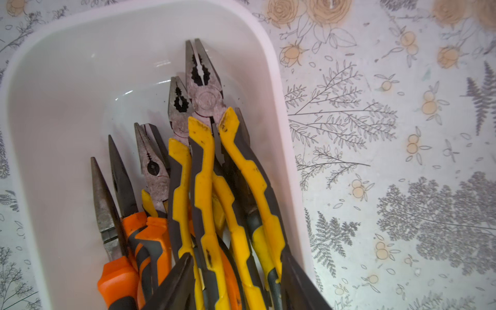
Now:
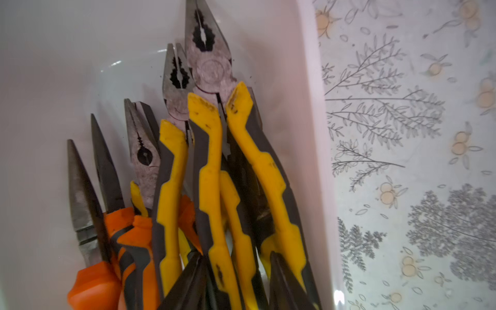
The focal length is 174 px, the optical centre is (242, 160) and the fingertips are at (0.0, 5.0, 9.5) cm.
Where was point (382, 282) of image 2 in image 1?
[360, 266]
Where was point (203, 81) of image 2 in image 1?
[200, 108]
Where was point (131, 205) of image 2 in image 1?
[142, 210]
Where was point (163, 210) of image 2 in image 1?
[177, 208]
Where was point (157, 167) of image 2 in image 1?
[164, 176]
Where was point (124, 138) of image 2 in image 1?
[135, 154]
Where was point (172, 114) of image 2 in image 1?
[177, 133]
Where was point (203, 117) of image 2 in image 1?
[199, 135]
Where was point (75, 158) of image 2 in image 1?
[97, 172]
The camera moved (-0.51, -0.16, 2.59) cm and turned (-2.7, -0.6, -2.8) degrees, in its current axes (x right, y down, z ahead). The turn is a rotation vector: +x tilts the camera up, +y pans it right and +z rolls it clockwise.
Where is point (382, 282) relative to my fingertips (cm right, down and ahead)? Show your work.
Match in image 1: (360, 266)
Lens distortion: small
Corrected for the turn = (360, 266) rotated by (2.7, 0.6, 2.8) degrees = (354, 261)
Parallax in x = 354 - 382 = -28 px
Pixels from centre = 354 - 242 = 112 px
Depth = (focal length × move right - pixels from centre × move ahead) / parallax = (174 × (-0.51) - 112 × 2.59) / (-28) = (-88.74 - 290.08) / (-28) = -378.82 / (-28) = 13.5 cm
Right of the camera ≈ 11.0 cm
Down from the camera ≈ 8.9 cm
Offset = (right, down, depth) - fingertips = (11.0, 8.9, 13.5) - (0.0, 5.0, 9.5) = (11.0, 3.9, 4.0) cm
Between the fingers? no
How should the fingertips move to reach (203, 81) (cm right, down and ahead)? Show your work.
Match in image 1: (200, 108)
Lens distortion: small
Corrected for the turn = (200, 108) rotated by (2.7, 0.6, 2.8) degrees = (204, 97)
Parallax in y = 97 - 81 = 16 px
Pixels from centre = 97 - 160 = -63 px
Depth = (focal length × move down - pixels from centre × move ahead) / parallax = (174 × (-0.16) - (-63) × 2.59) / 16 = (-27.84 - (-163.17)) / 16 = 135.33 / 16 = 8.5 cm
Right of the camera ≈ -1.9 cm
Down from the camera ≈ -3.6 cm
Offset = (right, down, depth) - fingertips = (-1.9, -3.6, 8.5) - (0.0, 5.0, 9.5) = (-1.9, -8.6, -1.0) cm
Between the fingers? no
